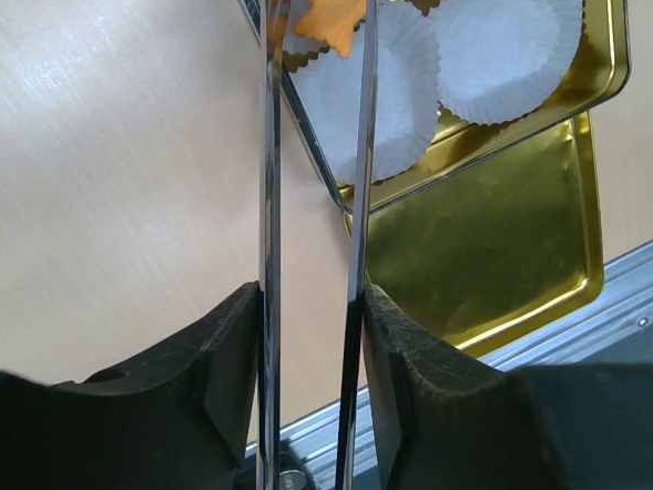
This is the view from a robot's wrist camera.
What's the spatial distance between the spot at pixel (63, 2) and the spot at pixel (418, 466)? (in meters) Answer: 0.243
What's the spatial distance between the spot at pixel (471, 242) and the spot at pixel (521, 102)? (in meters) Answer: 0.101
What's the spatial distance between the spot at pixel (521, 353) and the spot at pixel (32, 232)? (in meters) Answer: 0.372
